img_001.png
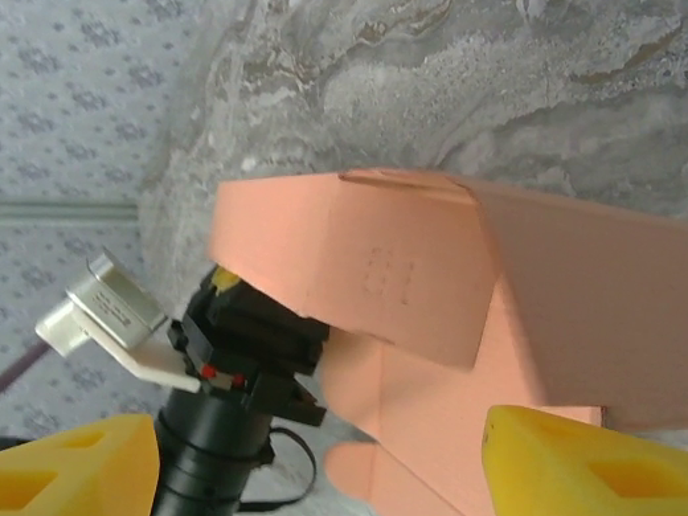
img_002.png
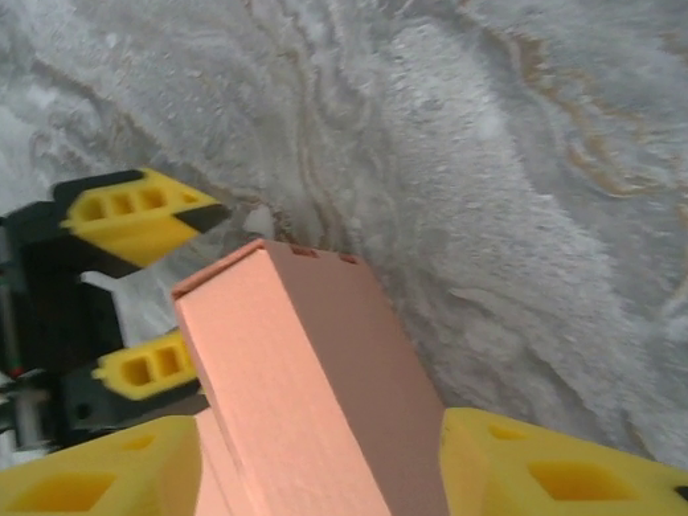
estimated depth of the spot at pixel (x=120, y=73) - 33.2 centimetres
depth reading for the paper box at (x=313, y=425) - 14.9 centimetres
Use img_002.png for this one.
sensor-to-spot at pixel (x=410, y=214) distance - 24.4 centimetres
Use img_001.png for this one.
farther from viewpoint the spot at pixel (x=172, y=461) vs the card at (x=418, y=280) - The spot at pixel (x=172, y=461)
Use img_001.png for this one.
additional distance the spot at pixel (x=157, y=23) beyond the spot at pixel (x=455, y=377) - 35.8 centimetres
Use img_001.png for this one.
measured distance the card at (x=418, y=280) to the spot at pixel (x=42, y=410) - 76.8 centimetres
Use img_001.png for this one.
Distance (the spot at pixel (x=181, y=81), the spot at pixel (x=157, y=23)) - 7.4 centimetres
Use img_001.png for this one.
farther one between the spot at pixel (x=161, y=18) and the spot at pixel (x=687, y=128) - The spot at pixel (x=161, y=18)
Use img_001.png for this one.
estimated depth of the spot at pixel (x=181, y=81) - 64.7 centimetres
